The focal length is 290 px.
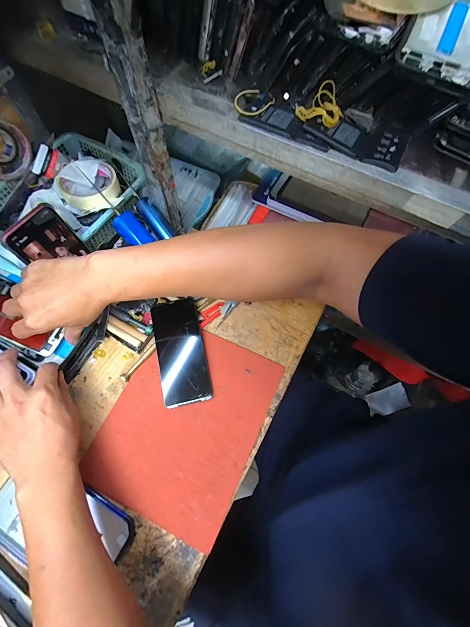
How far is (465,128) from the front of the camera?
0.274 meters

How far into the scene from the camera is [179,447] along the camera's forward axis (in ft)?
1.297

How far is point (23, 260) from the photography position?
37.3cm

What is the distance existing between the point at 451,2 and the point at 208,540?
603mm

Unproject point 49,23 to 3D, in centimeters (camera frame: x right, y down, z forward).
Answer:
(-22.9, -35.7, 35.3)

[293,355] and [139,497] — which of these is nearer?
[139,497]

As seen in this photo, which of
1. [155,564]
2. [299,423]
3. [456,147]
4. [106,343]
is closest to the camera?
[456,147]

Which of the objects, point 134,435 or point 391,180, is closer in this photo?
point 391,180

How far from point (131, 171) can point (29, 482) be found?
1.571ft

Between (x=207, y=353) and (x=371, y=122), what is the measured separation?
1.171 ft

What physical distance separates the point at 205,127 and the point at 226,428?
1.280 ft

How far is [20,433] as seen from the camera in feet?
1.015

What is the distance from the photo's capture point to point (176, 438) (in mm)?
399

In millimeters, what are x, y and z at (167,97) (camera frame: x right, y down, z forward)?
(-79, -250, 332)

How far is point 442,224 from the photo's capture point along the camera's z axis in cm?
29.5

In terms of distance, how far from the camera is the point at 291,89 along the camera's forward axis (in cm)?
32.0

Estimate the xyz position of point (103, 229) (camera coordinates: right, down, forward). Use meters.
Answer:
(-0.222, -0.141, 0.486)

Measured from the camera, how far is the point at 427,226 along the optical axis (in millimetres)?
307

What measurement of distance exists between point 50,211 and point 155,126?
0.175 metres

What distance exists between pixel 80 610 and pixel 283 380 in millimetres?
317

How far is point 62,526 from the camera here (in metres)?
0.275

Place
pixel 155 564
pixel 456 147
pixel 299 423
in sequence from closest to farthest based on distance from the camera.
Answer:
pixel 456 147, pixel 155 564, pixel 299 423

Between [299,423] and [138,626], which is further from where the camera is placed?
[299,423]
